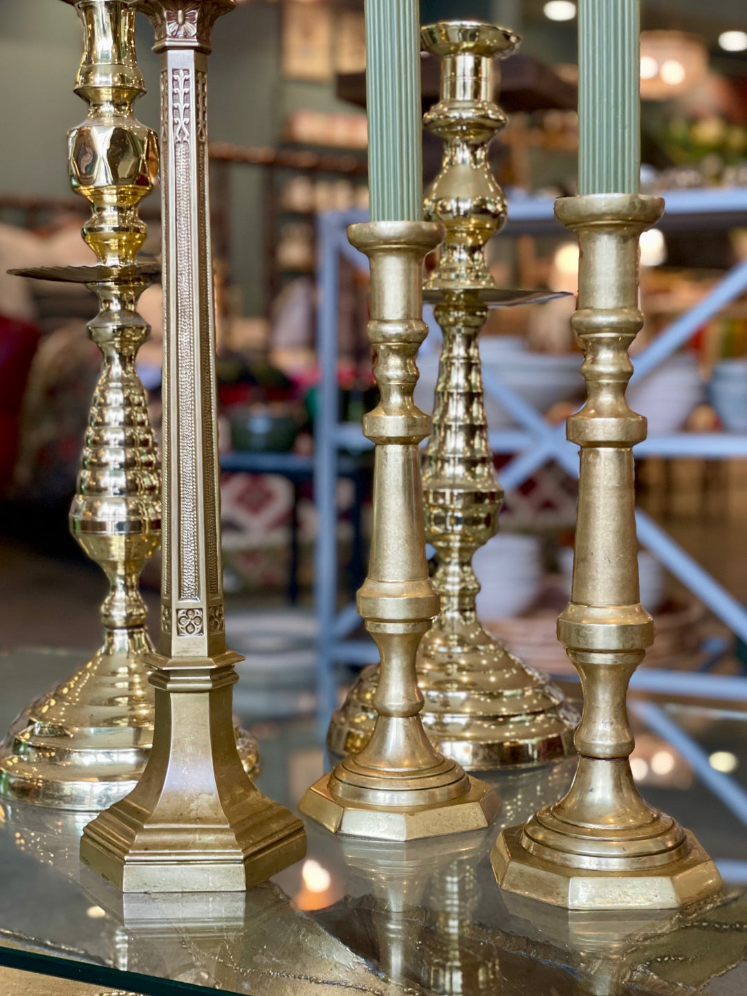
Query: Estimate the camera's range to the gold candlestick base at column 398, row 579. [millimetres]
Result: 725
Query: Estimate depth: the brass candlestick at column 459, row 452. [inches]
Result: 34.7
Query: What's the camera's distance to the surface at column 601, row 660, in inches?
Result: 26.8
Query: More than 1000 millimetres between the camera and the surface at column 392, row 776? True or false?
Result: false
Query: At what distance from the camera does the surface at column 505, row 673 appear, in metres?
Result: 0.854
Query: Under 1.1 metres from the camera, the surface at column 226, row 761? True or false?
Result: true
